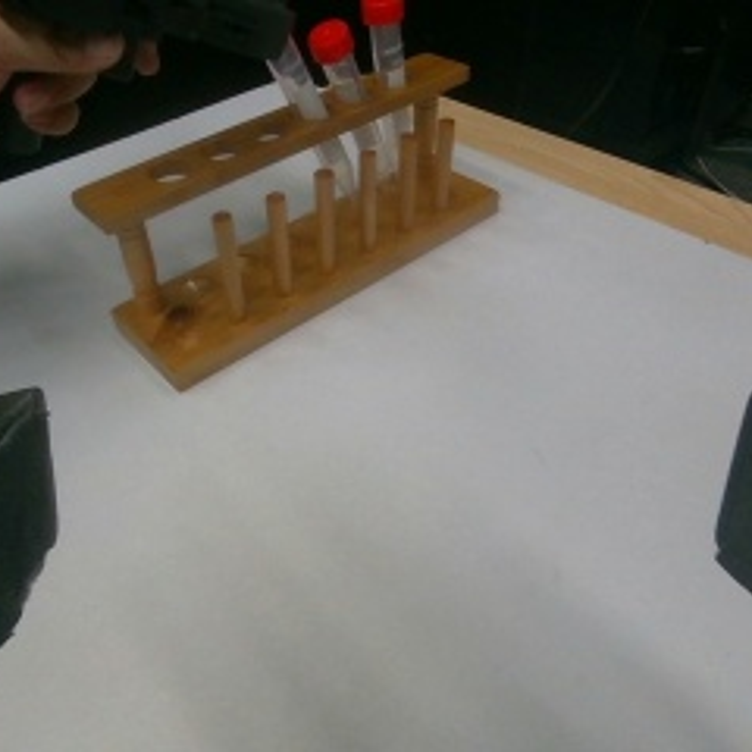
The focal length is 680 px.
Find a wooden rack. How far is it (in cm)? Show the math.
Position in the image: (202, 318)
Opposite edges: (132, 288), (448, 159)
Apparent span = √((448 − 132)² + (288 − 159)²) = 341 px
Real span ≈ 19.3 cm
Depth = focal length × real span ÷ apparent span = 680 × 19.3 ÷ 341 = 38.5 cm
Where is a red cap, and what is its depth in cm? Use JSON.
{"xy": [327, 39], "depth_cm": 33.4}
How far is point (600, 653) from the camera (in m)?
0.229
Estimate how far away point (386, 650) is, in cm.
23.5
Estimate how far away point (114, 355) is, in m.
0.360
